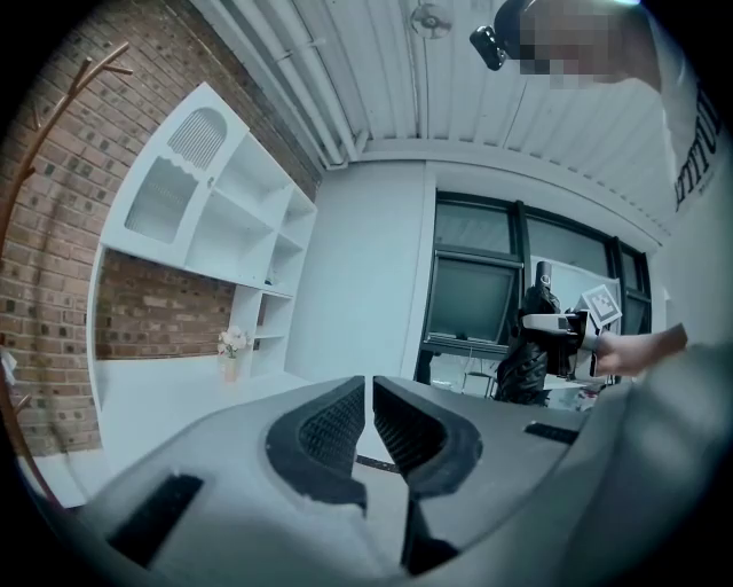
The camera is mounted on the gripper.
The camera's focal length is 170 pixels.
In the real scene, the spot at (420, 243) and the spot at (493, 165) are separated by 1.1 m, point to point.
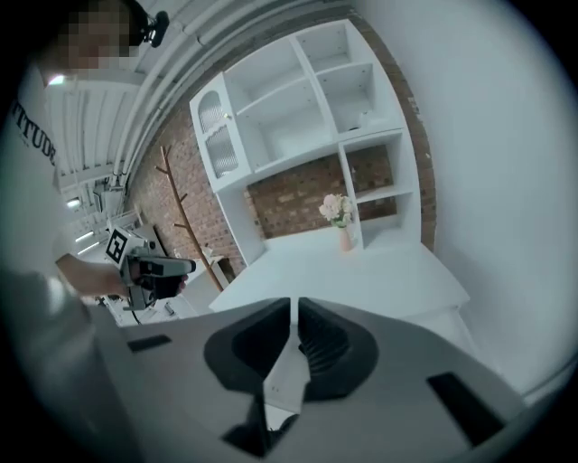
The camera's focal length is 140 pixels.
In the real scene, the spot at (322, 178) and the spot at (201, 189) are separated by 1.1 m, point to point.
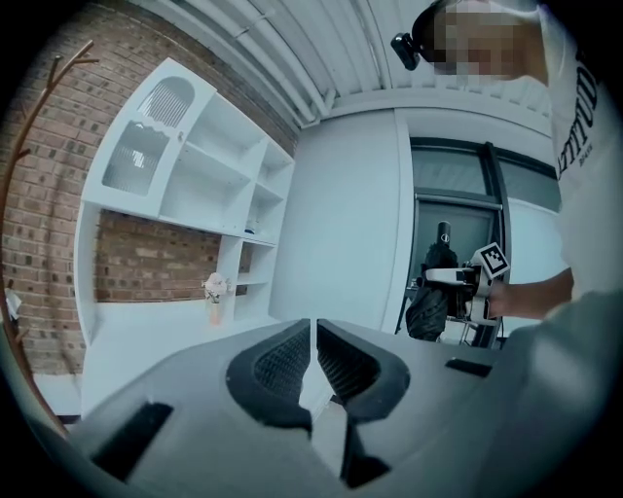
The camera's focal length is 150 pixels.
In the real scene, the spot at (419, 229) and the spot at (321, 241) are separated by 0.9 m, point to point.
